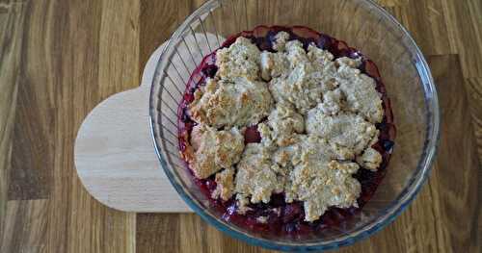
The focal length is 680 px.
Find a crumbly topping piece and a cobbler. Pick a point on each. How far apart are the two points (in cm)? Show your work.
Crumbly topping piece: at (231, 103), depth ~ 61.8 cm
Cobbler: at (286, 130), depth ~ 61.0 cm
Gap in the image plane ~ 5.5 cm
Depth gap = 61.8 - 61.0 = 0.8 cm
Distance = sqrt(gap in the image plane**2 + depth gap**2) = sqrt(5.5**2 + 0.8**2) = 5.6 cm
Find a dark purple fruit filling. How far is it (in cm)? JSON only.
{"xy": [277, 205], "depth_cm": 60.9}
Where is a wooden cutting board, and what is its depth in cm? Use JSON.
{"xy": [128, 147], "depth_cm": 71.0}
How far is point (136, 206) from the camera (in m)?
0.699
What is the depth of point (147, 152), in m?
0.708
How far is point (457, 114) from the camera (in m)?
0.739
